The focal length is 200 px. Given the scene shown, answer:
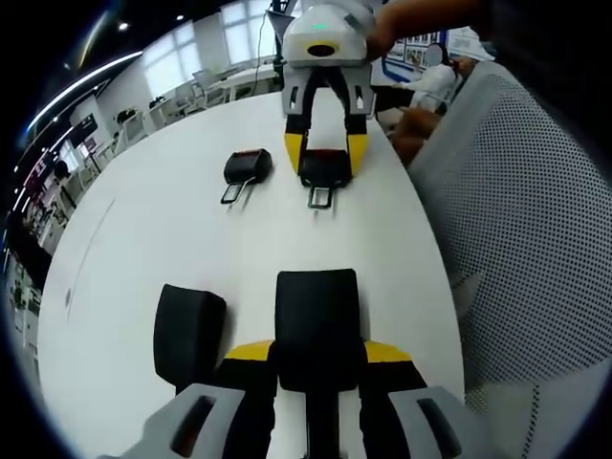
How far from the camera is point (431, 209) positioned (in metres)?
0.208

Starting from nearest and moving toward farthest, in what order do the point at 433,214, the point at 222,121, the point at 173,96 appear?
1. the point at 433,214
2. the point at 222,121
3. the point at 173,96

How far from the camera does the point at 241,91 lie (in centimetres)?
193.5

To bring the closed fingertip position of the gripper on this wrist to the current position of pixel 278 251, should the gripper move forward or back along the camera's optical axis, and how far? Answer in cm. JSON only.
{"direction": "forward", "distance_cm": 5.6}

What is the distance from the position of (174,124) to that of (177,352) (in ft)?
2.187

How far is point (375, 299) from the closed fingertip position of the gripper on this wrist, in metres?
0.053

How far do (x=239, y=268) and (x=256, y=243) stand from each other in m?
0.028

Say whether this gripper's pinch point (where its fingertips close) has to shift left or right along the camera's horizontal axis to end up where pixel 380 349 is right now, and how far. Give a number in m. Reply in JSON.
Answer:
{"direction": "right", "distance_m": 0.029}

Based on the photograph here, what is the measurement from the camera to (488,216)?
13.4 cm

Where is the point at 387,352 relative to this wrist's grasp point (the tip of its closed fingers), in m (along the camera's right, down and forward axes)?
(0.032, -0.005, -0.031)

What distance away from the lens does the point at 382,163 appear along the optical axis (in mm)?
234

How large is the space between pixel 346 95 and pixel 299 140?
0.244ft

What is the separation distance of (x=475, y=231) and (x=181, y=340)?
0.258 m

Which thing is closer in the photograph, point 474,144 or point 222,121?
point 474,144

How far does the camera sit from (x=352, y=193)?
0.205 metres

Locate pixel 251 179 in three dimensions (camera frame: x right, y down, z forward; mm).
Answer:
(-72, -72, 215)

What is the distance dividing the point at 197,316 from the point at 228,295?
3.9 cm

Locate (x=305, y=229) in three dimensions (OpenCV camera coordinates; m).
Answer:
(-0.008, -0.013, 0.183)

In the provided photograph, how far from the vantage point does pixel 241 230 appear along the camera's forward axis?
18.6 cm

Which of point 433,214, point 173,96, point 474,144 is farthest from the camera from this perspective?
point 173,96

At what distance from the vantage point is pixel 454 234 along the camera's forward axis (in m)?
0.175

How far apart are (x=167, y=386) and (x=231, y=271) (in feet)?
0.410

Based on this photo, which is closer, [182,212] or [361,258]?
[361,258]

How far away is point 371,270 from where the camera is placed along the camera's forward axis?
6.20 inches

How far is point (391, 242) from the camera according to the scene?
170 millimetres

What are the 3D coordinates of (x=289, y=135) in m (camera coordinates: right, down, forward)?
(-0.028, -0.119, 0.202)
